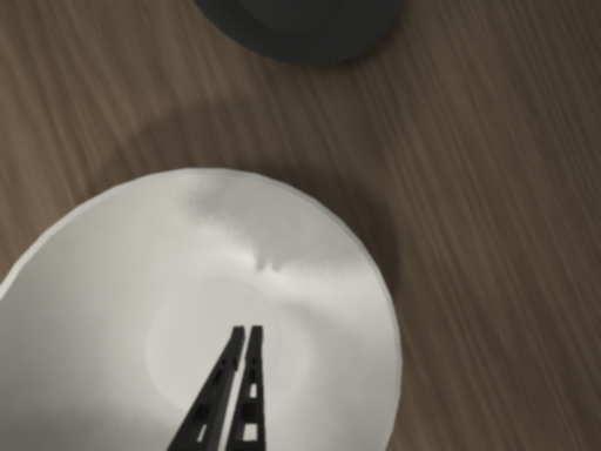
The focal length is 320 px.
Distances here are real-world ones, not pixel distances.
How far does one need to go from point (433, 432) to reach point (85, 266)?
0.792 ft

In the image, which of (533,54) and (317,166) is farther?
(533,54)

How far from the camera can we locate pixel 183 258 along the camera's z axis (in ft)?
0.63

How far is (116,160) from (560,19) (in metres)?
0.39

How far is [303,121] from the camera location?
8.86 inches

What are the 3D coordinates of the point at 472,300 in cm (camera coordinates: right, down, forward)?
(12.8, 5.5, 23.7)

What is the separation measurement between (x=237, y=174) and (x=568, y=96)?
303mm

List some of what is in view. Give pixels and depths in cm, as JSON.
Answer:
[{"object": "bowl", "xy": [173, 304], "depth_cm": 19.1}]

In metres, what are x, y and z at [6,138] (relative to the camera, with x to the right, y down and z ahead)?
(-0.171, -0.051, 0.186)

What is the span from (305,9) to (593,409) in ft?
1.22

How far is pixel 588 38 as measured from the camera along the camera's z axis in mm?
291

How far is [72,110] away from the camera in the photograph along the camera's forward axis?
19.5 centimetres

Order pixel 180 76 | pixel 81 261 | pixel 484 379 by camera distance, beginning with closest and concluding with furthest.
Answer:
pixel 81 261 < pixel 180 76 < pixel 484 379

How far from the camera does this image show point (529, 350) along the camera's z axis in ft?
0.80

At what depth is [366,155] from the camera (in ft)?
0.76

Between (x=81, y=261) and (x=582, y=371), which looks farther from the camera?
(x=582, y=371)

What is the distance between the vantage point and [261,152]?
0.710 ft

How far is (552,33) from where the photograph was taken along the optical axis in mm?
283
